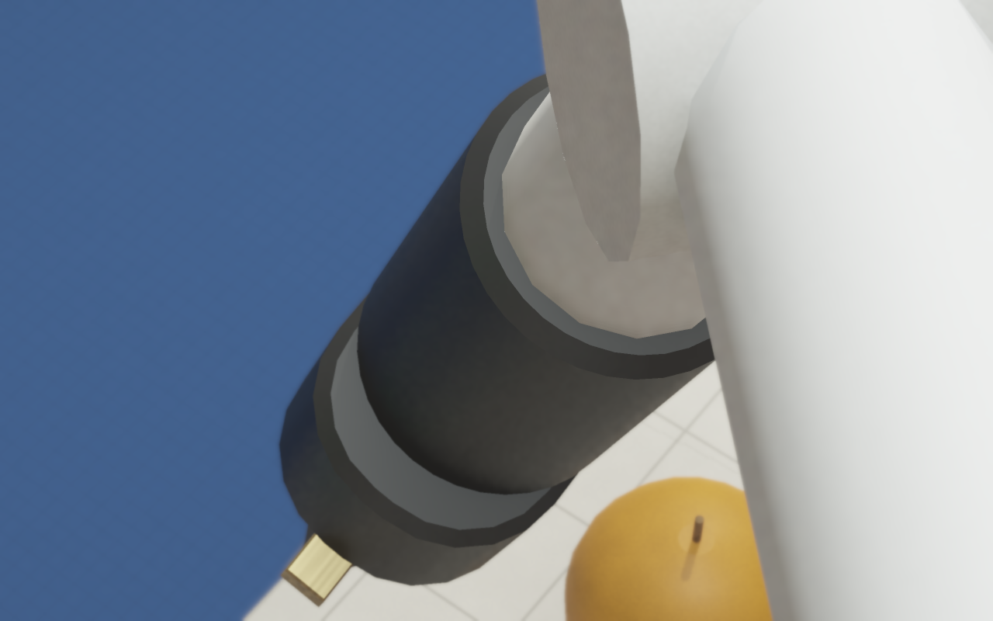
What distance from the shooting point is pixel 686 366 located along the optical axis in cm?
36.1

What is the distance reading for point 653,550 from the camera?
630 mm

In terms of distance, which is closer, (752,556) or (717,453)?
(752,556)

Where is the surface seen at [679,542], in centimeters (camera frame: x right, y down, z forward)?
(5.0, 6.3, 63.0)

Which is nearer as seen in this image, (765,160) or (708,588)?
(765,160)

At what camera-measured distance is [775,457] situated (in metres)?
0.228

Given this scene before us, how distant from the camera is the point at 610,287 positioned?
13.43 inches

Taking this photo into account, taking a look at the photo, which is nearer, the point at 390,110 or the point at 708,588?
the point at 708,588

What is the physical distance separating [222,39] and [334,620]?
1.411 meters

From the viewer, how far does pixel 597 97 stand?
0.958ft

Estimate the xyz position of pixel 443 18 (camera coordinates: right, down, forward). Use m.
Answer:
(-0.047, -0.260, 2.064)

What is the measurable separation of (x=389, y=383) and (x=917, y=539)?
211mm

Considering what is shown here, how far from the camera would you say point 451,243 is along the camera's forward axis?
0.364 metres

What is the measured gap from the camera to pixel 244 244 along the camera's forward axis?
1903mm

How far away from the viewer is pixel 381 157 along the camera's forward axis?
196.3 cm

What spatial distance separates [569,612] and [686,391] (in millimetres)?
116

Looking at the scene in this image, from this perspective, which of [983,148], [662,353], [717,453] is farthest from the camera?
[717,453]

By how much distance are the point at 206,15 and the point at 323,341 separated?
381mm

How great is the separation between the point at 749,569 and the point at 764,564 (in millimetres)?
405

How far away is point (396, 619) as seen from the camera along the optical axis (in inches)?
27.08

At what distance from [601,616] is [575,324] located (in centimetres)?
29.0

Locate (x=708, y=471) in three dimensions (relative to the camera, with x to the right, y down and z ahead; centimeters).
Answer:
(6.6, 5.0, 72.1)

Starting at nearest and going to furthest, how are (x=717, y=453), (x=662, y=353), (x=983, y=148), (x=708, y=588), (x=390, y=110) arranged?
(x=983, y=148) < (x=662, y=353) < (x=708, y=588) < (x=717, y=453) < (x=390, y=110)
